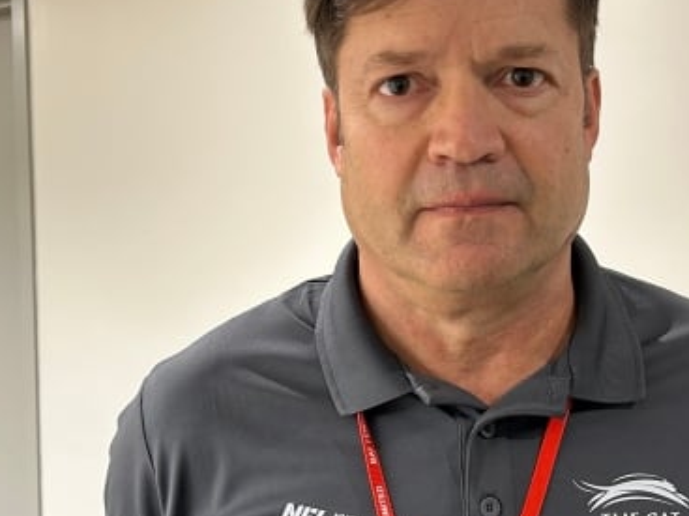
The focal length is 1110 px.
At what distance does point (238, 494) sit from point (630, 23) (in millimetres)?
1117

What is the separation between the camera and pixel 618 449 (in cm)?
102

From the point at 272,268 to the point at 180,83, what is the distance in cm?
48

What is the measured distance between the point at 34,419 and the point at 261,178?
0.99m

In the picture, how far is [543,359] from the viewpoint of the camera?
107 centimetres

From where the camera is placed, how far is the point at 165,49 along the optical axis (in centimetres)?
251

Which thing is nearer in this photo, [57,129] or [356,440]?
[356,440]

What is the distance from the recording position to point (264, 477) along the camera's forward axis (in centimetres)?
107

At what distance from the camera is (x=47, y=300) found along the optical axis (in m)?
2.82

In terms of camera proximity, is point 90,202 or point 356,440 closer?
point 356,440

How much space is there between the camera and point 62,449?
2784 mm

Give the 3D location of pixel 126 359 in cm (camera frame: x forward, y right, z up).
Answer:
(263, -52, -24)

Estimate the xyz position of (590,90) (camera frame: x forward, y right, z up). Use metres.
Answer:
(1.12, 0.25, 0.17)

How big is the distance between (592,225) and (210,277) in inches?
36.2

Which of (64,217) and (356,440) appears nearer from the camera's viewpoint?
(356,440)

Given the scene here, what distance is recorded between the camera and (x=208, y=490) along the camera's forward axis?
1.11 meters

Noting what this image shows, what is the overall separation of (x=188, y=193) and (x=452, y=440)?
1.56 meters

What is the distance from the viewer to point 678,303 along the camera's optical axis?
3.85 feet

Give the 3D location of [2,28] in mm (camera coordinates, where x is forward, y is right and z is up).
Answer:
(3030, -920, 615)

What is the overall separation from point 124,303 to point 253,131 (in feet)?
1.86

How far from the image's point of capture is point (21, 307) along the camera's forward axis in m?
2.92
